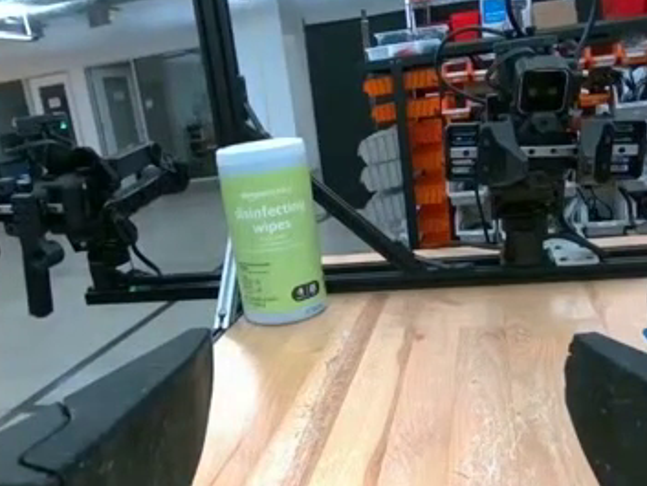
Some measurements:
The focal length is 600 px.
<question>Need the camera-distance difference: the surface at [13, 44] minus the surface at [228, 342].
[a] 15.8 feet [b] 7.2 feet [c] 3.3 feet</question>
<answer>a</answer>
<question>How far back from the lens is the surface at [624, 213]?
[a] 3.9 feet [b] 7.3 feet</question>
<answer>b</answer>
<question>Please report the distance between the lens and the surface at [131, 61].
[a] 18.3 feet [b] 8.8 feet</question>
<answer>a</answer>
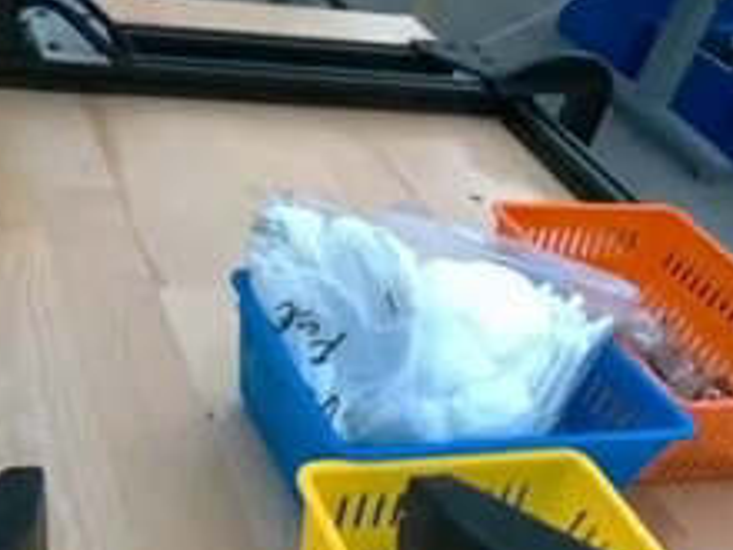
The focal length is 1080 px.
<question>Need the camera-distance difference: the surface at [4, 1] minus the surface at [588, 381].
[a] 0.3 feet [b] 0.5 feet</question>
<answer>b</answer>
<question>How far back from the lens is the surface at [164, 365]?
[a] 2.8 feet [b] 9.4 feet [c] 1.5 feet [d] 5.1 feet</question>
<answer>c</answer>
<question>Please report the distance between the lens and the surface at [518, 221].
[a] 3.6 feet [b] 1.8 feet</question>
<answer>b</answer>
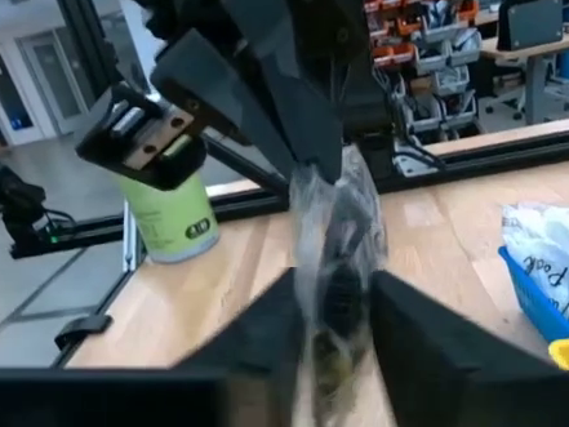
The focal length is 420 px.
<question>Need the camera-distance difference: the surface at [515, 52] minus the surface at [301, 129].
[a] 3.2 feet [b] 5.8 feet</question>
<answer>b</answer>
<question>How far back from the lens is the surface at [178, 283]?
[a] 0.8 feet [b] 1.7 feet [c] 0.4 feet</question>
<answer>b</answer>
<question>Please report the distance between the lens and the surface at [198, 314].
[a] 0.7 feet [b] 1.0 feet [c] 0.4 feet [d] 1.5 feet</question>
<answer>d</answer>
